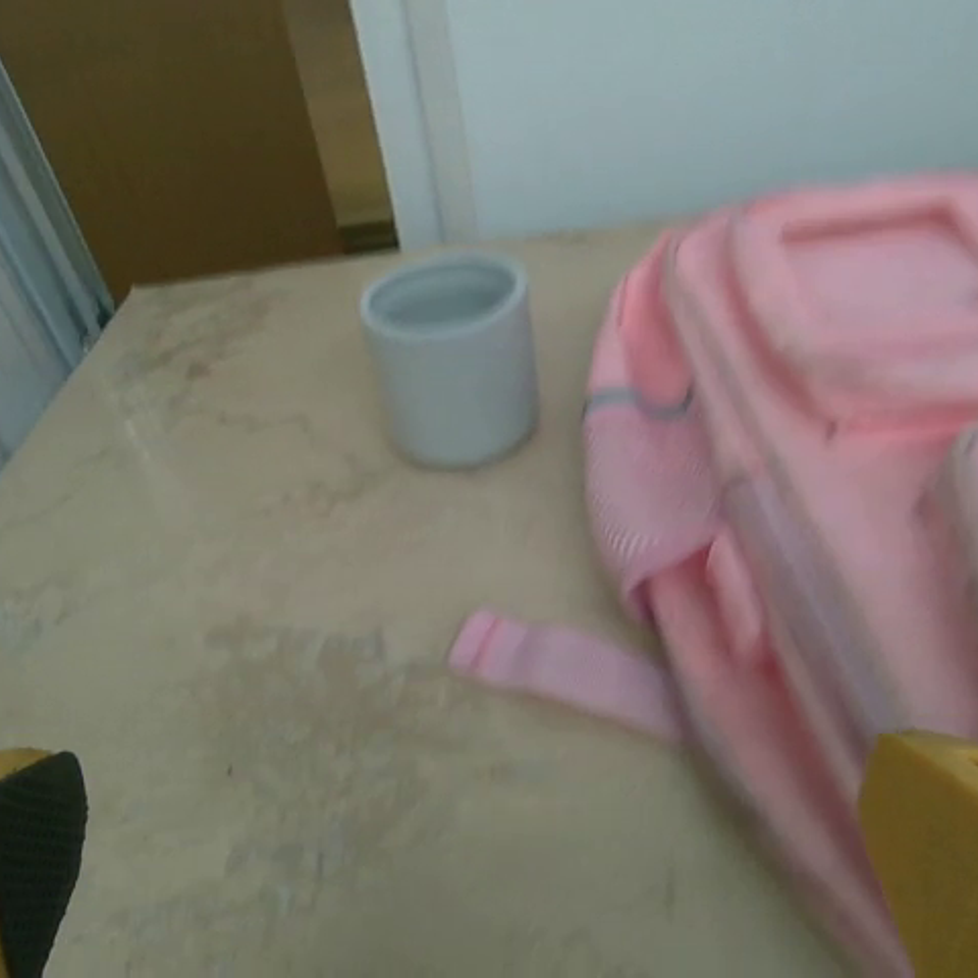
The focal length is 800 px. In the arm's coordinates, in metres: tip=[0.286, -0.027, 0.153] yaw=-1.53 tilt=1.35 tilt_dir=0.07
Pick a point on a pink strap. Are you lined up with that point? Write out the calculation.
Pink strap: pixel (569, 667)
Spot straight below the gripper: below the picture
Offset right in the picture: about 0.015 m
Offset up in the picture: about 0.125 m
Picture right, in the arm's axes = (cos(yaw), sin(yaw)) = (cos(-1.53), sin(-1.53)) = (0.041, -0.999)
Picture up, in the arm's axes = (-sin(yaw), cos(yaw)) = (0.999, 0.041)
Move = offset right * picture right + offset up * picture up = 0.015 * (0.041, -0.999) + 0.125 * (0.999, 0.041) = (0.125, -0.010) m
New position = tip + move = (0.286, -0.027) + (0.125, -0.010) = (0.411, -0.037) m
Distance to move = sqrt(0.125^2 + (-0.010)^2) = 0.125 m
Lined up (within 0.02 m)? 0.125 >= 0.02, so no
